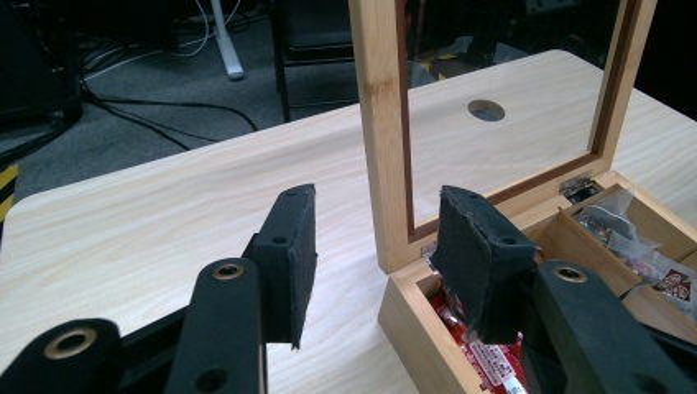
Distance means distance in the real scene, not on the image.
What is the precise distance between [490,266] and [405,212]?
0.143 m

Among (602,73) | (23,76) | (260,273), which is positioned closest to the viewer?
(260,273)

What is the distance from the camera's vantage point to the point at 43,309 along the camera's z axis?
11.03 inches

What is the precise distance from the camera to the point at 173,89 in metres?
1.543

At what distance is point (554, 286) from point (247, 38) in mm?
2072

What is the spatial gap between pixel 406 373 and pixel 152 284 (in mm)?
218

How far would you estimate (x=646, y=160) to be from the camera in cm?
42.9

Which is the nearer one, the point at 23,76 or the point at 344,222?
the point at 344,222

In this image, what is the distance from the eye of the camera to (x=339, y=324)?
0.931 feet

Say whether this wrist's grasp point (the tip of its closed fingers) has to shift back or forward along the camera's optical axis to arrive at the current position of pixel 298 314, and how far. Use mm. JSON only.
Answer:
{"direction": "back", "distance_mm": 33}

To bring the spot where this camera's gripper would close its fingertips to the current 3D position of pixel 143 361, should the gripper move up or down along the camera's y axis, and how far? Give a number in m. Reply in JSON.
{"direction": "down", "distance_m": 0.021}

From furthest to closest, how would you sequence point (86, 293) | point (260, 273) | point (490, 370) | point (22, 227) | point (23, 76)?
point (23, 76)
point (22, 227)
point (86, 293)
point (490, 370)
point (260, 273)

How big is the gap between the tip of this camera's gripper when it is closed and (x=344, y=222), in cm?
23.6

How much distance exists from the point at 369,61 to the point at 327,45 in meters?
0.964

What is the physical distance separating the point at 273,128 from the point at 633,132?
18.34 inches

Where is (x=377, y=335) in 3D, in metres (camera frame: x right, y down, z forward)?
(0.023, 0.108, 0.279)

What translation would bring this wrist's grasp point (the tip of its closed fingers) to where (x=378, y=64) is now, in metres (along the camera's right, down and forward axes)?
(0.005, -0.071, 0.056)

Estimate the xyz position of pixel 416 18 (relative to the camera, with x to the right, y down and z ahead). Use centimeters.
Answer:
(3.3, -8.6, 17.0)

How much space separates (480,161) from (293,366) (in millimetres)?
199

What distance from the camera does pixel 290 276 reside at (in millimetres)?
76

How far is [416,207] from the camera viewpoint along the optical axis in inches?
8.85

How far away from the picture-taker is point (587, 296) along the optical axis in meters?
0.063

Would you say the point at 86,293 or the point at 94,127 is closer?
the point at 86,293

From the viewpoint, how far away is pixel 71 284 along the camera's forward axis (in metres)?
0.295

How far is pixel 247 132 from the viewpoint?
4.553ft

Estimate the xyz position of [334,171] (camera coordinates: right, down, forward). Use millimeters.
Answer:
(-15, -28, 394)

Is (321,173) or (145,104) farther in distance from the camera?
(145,104)
